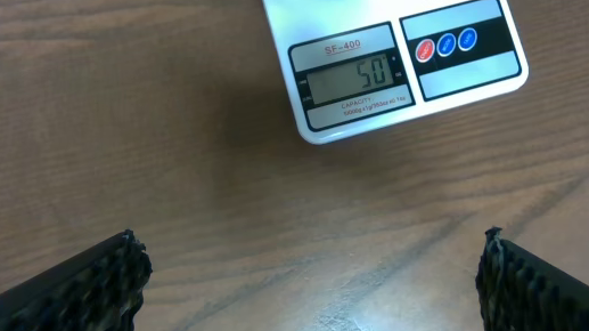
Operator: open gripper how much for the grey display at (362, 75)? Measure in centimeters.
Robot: 2.0 cm wide.
